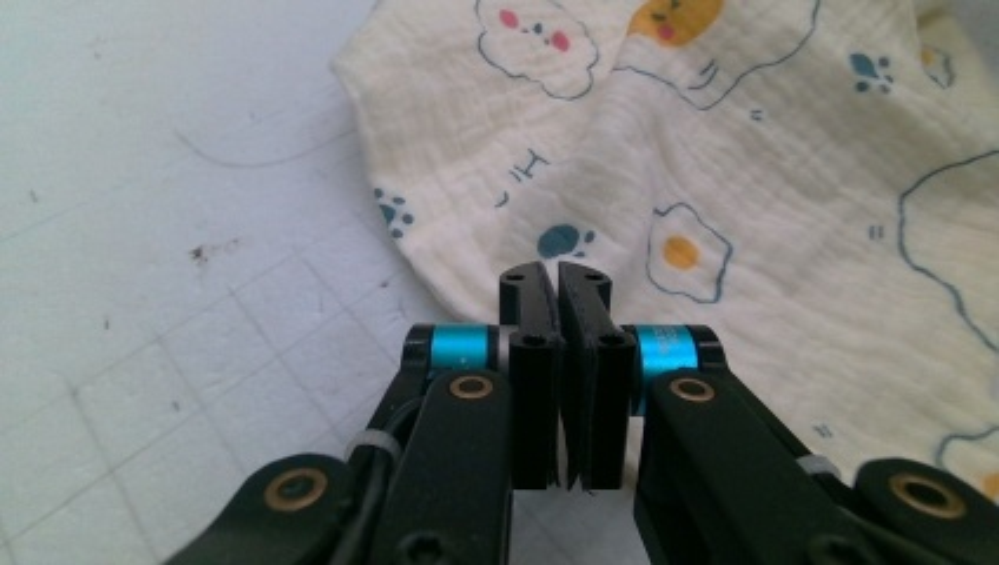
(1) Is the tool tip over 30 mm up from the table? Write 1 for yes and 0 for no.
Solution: 0
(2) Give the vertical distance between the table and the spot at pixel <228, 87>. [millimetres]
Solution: 0
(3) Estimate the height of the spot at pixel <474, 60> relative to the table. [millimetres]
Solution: 16
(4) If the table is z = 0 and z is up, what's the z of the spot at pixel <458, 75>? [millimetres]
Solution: 15
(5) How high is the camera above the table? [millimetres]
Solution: 117
